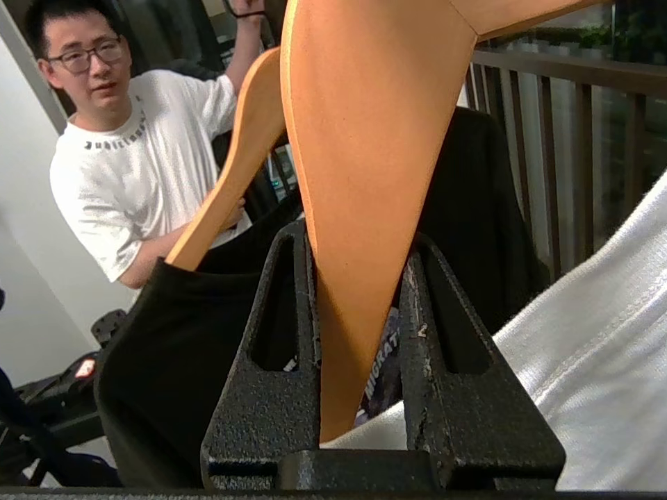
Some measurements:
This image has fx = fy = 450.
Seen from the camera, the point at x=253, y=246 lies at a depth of 0.36 metres.
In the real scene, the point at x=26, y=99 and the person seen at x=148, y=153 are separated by 0.59 metres, point to point.
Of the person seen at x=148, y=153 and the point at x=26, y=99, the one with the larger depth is the point at x=26, y=99.
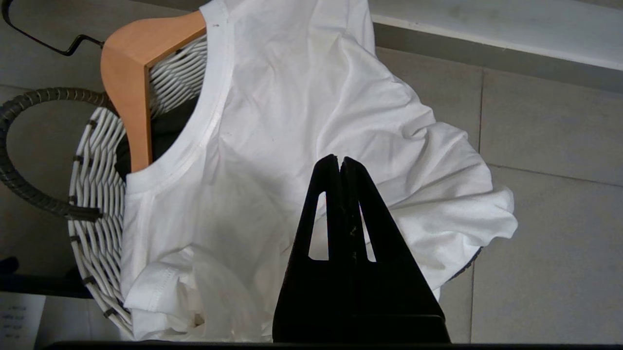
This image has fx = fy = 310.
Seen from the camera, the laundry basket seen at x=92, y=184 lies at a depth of 0.34 metres.
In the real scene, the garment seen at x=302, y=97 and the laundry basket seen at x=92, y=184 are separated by 0.25 metres, point to point.
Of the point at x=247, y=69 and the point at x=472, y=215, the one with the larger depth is the point at x=247, y=69.
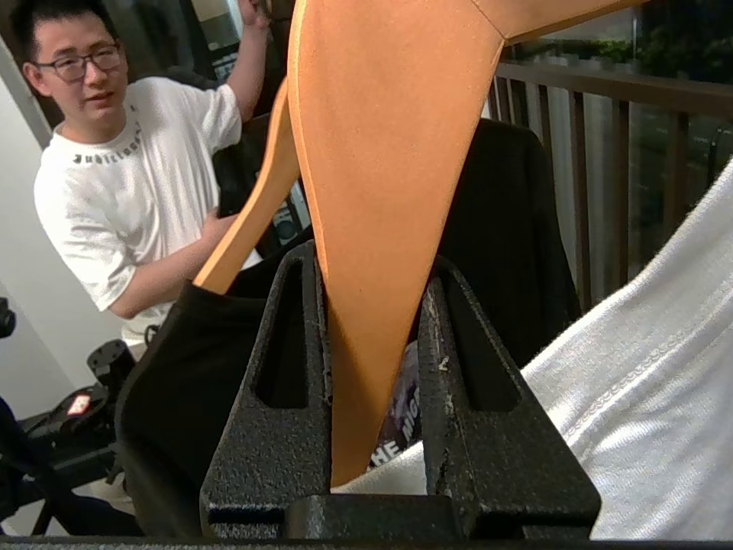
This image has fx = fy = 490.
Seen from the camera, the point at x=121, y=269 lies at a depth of 1.11 metres.
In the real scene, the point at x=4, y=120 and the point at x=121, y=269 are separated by 0.73 metres, point to point.
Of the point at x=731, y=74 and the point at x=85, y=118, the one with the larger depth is the point at x=85, y=118.
